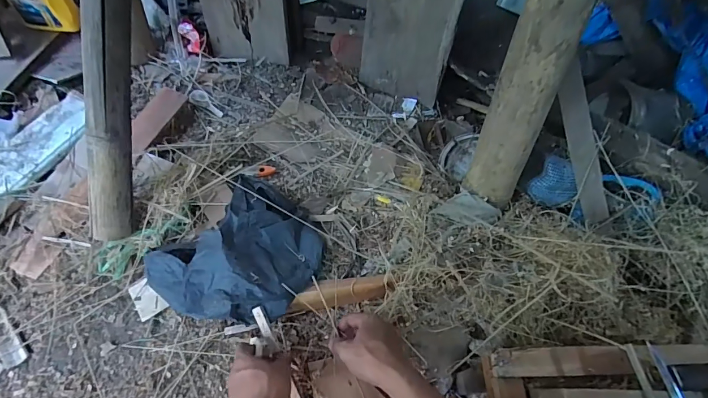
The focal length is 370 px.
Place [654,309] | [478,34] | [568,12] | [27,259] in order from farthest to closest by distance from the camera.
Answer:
[478,34] > [27,259] > [654,309] > [568,12]

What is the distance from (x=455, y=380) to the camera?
522 mm

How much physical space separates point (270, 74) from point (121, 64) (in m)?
0.356

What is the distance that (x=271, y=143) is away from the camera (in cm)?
71.4

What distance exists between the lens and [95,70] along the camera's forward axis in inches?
19.36

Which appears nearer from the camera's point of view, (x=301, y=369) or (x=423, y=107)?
(x=301, y=369)

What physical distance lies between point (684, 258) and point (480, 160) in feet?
1.012

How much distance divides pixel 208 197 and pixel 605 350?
0.589 metres

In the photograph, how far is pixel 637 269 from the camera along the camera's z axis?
564mm

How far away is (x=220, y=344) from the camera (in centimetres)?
54.7

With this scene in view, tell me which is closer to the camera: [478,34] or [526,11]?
[526,11]

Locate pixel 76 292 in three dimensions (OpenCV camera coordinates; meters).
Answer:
(-0.427, 0.144, 0.576)

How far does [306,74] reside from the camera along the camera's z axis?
2.711 ft

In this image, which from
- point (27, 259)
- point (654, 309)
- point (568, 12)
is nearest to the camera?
point (568, 12)

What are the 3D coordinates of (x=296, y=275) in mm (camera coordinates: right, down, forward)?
(-86, 112, 552)

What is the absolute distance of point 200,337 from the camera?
1.792ft

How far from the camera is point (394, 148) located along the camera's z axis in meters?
0.736

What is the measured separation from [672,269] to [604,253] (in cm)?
16.2

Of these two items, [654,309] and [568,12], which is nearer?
[568,12]

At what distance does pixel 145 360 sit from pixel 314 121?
1.639ft

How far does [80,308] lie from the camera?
56.6cm

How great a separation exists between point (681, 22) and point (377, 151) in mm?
537

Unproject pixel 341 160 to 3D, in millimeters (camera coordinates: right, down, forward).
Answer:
(-23, -74, 712)
